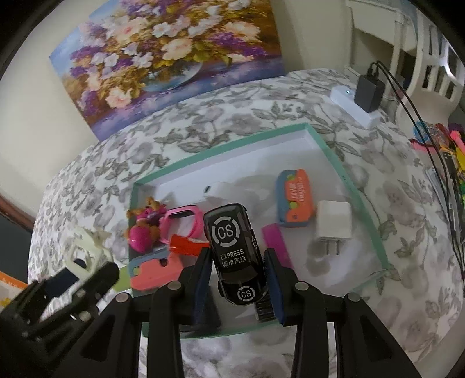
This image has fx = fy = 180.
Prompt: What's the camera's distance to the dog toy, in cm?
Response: around 20.9 cm

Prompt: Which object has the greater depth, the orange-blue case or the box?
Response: the box

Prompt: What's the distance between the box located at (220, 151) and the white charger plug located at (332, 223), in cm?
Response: around 18.1 cm

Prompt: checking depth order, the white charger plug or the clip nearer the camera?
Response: the clip

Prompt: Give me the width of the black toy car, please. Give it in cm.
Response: around 2.9 cm

